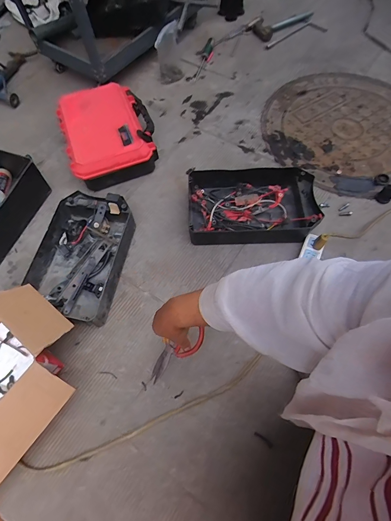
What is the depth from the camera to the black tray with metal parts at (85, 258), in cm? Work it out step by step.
Edges: (109, 193), (69, 319)
True size across the view: about 36.0 cm
Size in pixels = sqrt((109 - 69)^2 + (319 - 193)^2) = 132 px
Focal length: about 300 px
Depth = focal length * true size / size in pixels = 300 * 36.0 / 132 = 81.8 cm
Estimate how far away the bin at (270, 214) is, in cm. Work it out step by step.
Edges: (188, 217), (323, 214)
True size across the view: about 39.9 cm
Size in pixels = sqrt((323 - 188)^2 + (217 - 214)^2) = 135 px
Depth = focal length * true size / size in pixels = 300 * 39.9 / 135 = 88.7 cm
